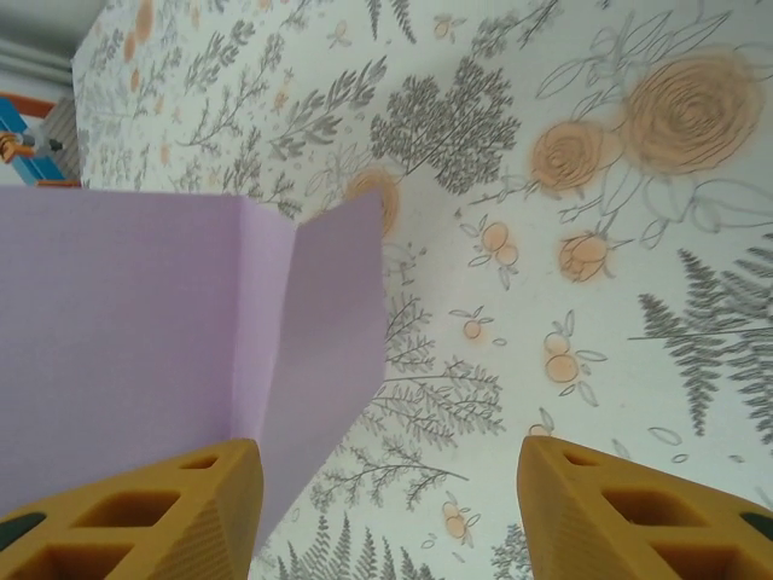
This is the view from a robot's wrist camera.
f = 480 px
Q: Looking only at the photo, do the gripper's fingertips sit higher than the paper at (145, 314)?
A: no
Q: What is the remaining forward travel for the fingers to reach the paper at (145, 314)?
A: 6.3 centimeters
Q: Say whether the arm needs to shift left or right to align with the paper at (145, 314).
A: left
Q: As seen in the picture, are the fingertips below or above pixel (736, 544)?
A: above
